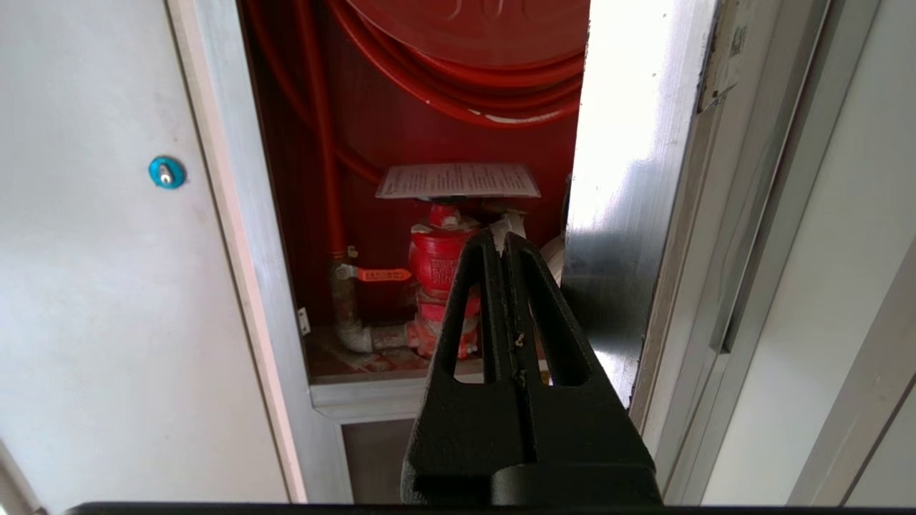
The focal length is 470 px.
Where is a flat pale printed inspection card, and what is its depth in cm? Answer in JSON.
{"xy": [459, 179], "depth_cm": 60.3}
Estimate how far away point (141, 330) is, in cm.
82.2
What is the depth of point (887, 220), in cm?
48.0
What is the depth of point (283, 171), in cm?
65.1
